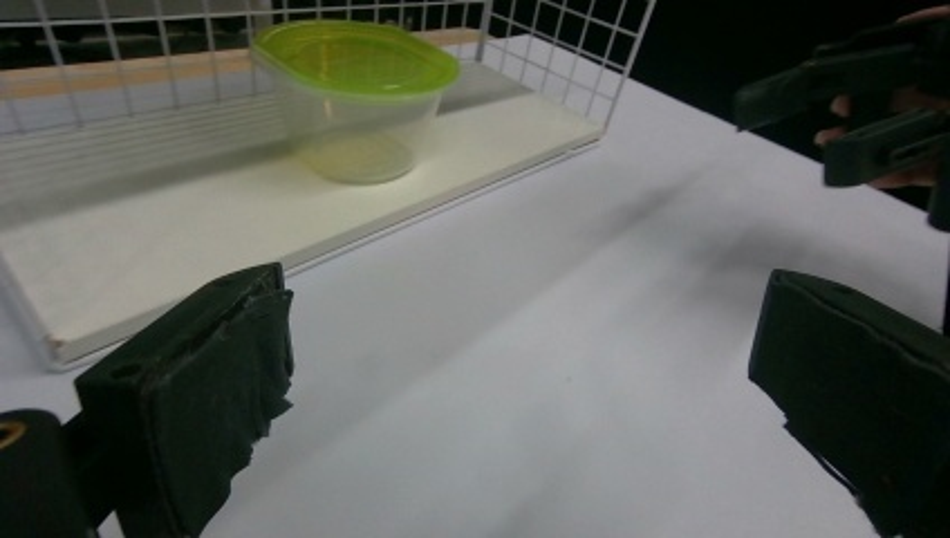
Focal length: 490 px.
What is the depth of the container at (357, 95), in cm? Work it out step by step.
True size ≈ 9.1 cm
Opposite edges: (255, 49), (419, 131)
Size in pixels = √((419 - 255)² + (131 - 49)²) = 183 px
Distance = focal length × true size / size in pixels = 490 × 9.1 / 183 = 24.4 cm
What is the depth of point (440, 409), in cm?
19.7
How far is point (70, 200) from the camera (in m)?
0.22
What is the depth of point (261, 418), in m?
0.08
